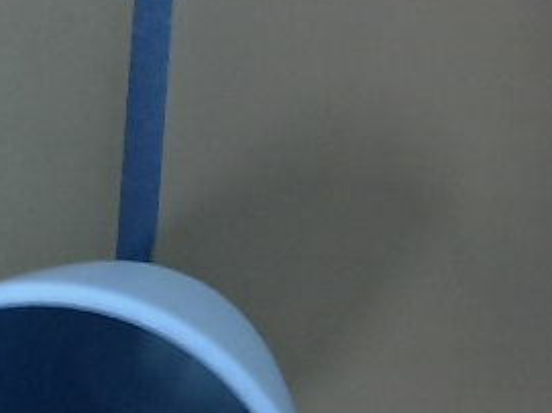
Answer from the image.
depth of the point at <428, 45> (millimeters) ... 236
the point at <72, 389> range from camera (millimeters) ... 228
the point at <76, 151> distance from viewpoint (millimeters) ... 233
estimated depth of the point at <100, 7> (millimeters) ... 232
3D dist the point at <56, 49> to the point at <100, 7> (millimeters) ... 16
